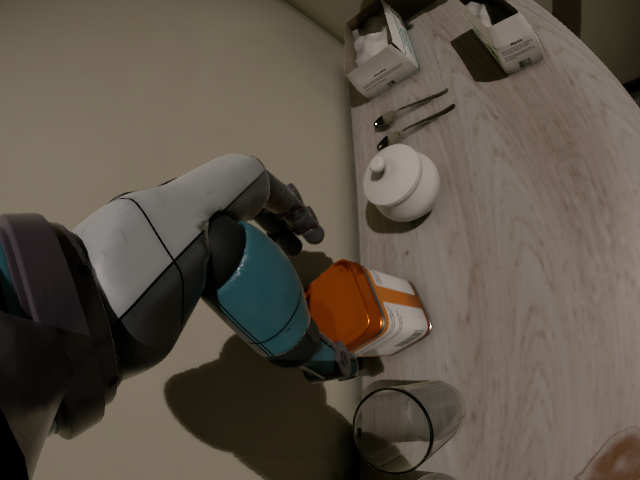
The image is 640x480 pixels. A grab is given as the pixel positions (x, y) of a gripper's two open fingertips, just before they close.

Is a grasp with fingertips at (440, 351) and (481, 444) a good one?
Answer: No

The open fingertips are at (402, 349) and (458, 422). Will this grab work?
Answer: No

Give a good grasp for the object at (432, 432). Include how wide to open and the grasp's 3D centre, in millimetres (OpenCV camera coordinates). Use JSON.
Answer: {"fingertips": [[408, 378], [442, 454]], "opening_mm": 90, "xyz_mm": [104, 174, 225]}

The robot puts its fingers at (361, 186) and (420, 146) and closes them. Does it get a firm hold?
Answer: Yes

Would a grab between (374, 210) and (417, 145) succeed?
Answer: Yes

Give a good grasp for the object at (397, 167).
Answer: [[370, 208], [416, 145]]

